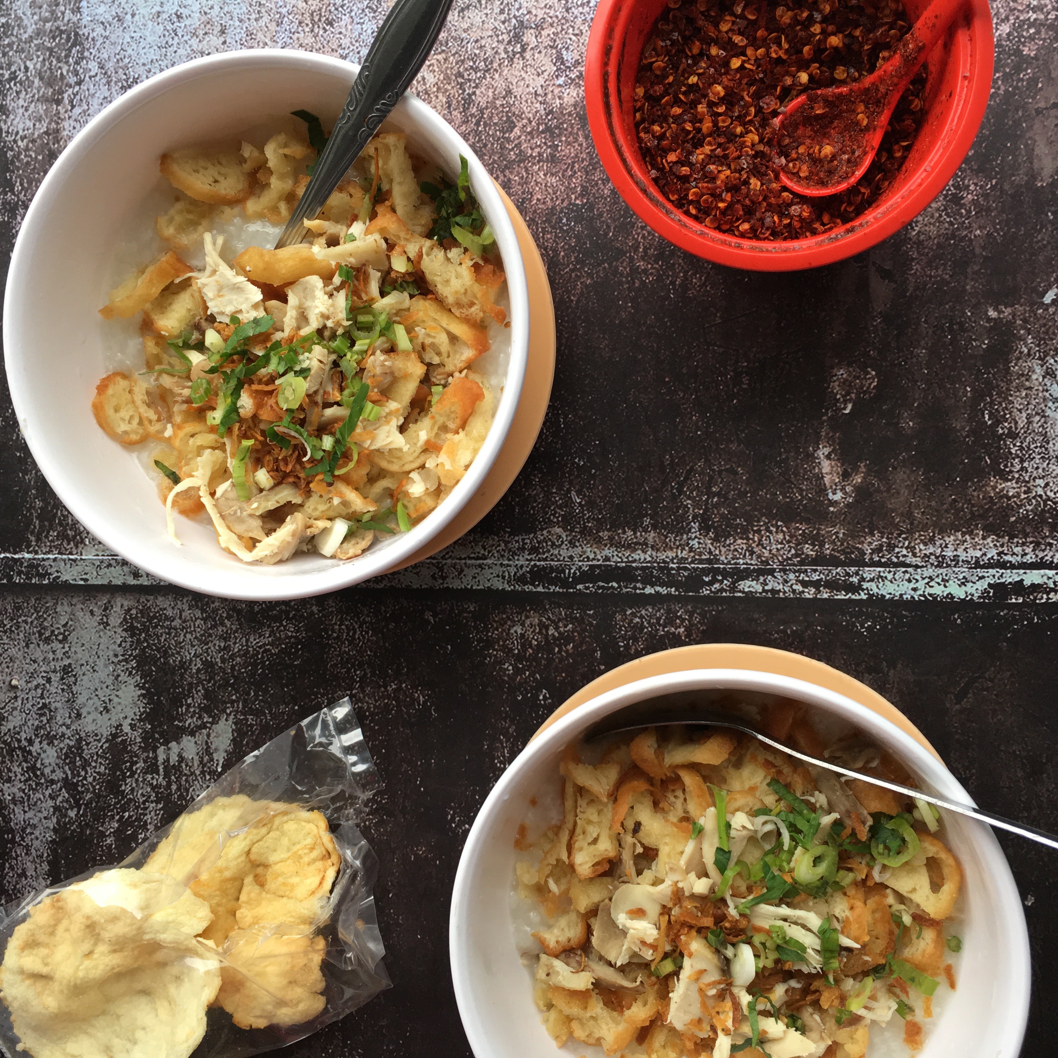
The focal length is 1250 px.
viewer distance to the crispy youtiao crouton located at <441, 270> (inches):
13.7
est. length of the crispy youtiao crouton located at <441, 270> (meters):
0.046
